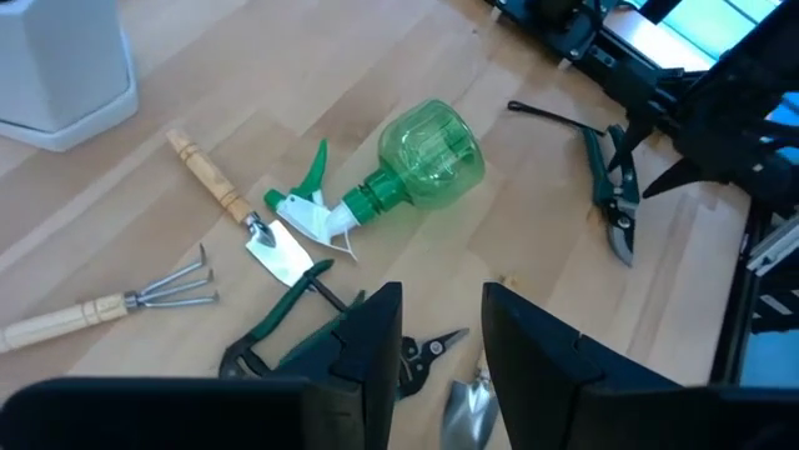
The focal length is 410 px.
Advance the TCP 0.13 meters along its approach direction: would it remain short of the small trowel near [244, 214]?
yes

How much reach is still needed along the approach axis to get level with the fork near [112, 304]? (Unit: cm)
15.0 centimeters

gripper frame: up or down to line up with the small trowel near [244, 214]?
down

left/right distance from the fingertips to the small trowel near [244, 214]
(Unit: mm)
left by 141 millimeters

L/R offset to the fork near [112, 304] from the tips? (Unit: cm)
left by 21.6 centimeters

